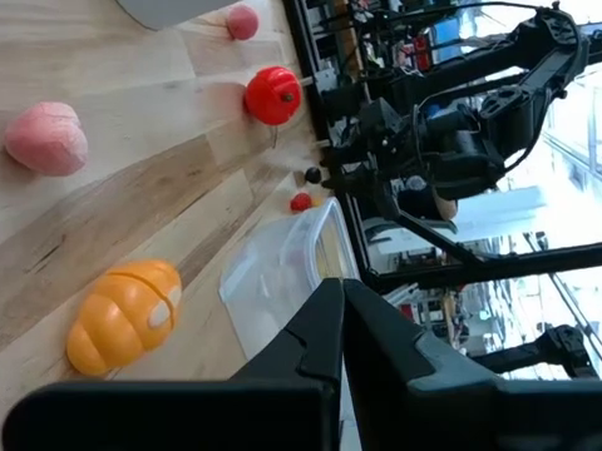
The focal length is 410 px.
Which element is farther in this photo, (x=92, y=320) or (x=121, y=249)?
(x=121, y=249)

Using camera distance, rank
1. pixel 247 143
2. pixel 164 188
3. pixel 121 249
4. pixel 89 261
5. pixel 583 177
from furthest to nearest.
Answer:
1. pixel 583 177
2. pixel 247 143
3. pixel 164 188
4. pixel 121 249
5. pixel 89 261

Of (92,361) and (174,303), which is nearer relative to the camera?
(92,361)

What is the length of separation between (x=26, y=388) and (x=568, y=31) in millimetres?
780

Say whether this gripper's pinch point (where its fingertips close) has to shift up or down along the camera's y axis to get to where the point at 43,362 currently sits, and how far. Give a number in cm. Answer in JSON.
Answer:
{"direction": "down", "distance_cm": 3.9}

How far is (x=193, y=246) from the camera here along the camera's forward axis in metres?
0.29

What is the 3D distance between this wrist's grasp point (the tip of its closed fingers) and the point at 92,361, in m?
0.14

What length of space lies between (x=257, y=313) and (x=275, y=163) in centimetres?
22.1

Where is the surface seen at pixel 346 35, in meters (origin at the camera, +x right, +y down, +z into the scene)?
(0.172, -0.711, 1.517)

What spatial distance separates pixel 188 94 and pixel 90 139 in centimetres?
12.2

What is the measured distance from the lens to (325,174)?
2.284ft

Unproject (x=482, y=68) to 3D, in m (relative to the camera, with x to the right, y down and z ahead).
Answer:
(0.288, -0.250, 0.635)

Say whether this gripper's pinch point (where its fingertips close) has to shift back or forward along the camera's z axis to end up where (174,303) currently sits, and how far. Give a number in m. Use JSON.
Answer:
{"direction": "forward", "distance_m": 0.103}

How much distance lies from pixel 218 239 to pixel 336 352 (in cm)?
27.4

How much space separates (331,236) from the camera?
0.38 m

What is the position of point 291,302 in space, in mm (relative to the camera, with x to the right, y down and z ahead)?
(-7, 55, 290)

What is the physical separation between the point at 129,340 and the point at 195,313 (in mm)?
94

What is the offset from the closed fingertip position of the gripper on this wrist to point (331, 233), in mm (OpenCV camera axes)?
(16, -12, 273)

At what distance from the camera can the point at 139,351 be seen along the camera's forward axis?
19.4 centimetres

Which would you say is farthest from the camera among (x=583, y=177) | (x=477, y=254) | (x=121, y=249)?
(x=583, y=177)

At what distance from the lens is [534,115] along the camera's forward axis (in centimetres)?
54.6

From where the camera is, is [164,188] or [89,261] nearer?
[89,261]

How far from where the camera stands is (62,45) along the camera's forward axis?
8.44 inches

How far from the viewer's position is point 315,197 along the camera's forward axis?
612 mm

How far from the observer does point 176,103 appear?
308mm

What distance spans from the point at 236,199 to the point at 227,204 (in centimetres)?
1.9

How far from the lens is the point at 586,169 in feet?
11.82
